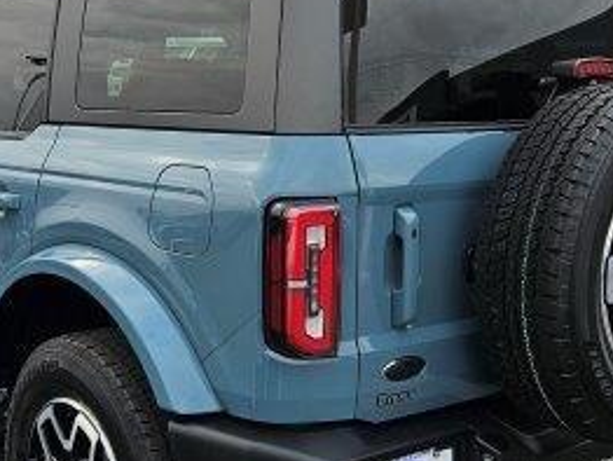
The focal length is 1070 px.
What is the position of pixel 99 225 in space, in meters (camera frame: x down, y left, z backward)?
(-0.01, 0.54, -2.72)

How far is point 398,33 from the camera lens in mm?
2661

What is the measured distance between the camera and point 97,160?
2.79m

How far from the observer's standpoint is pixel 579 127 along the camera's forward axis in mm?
2506

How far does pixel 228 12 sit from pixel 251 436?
1030 millimetres

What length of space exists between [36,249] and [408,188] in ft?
3.68

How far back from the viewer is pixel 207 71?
2.65 m

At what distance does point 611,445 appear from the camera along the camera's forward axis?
2.74 meters

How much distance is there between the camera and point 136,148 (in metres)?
2.71

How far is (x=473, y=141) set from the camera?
269 cm

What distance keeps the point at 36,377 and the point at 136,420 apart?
44 centimetres

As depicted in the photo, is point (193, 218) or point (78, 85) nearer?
point (193, 218)

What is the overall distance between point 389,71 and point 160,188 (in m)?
0.63

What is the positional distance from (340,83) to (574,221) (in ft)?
1.99

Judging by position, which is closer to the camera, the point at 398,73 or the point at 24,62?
the point at 398,73

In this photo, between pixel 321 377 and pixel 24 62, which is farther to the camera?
pixel 24 62

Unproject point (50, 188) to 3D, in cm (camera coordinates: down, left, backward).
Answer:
(-12, 71, -292)

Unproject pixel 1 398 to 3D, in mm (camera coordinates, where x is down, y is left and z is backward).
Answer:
(533, 966, -3323)

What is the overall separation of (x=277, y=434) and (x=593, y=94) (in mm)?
1102

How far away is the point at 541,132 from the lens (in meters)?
2.57

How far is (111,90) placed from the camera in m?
2.93
